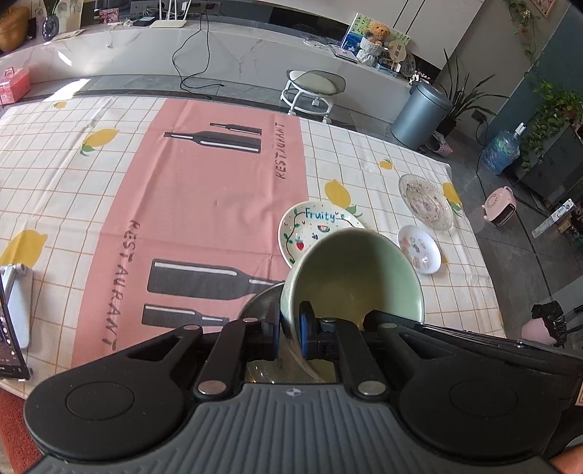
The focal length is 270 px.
Q: Kindly provide the distance between the point at x=445, y=307 and the point at x=360, y=142. In mm, please. Leave out the unit.
A: 382
Q: What depth would a depth sensor at the camera report for the point at x=85, y=233 (mm)? Leave out the unit.
A: 272
Q: Checking: how far is the point at x=303, y=49 from my camera right now (mm)? Leave out the unit.
A: 1151
